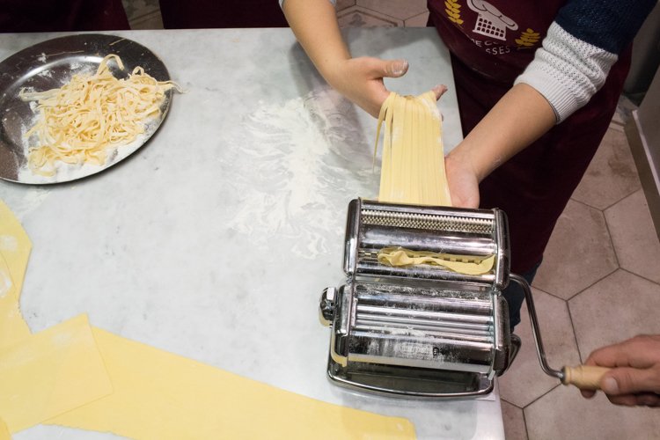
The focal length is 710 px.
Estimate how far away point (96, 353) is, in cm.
92.3
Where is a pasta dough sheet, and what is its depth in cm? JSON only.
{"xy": [435, 260], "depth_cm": 82.2}
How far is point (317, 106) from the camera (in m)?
1.16
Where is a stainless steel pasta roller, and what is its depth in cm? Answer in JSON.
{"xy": [423, 303], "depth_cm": 79.4}
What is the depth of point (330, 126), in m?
1.13
